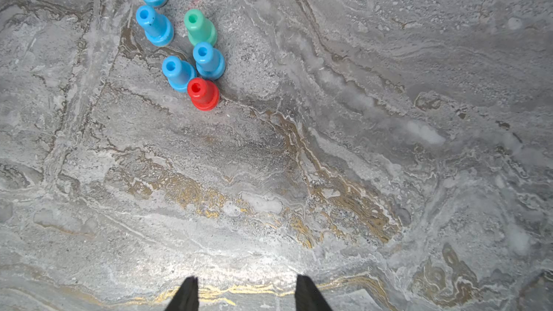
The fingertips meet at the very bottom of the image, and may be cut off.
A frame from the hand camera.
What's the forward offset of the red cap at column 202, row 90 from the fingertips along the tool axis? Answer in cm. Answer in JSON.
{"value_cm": 13.9}

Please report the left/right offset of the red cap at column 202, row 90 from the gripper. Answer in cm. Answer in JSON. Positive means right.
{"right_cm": -4.0}

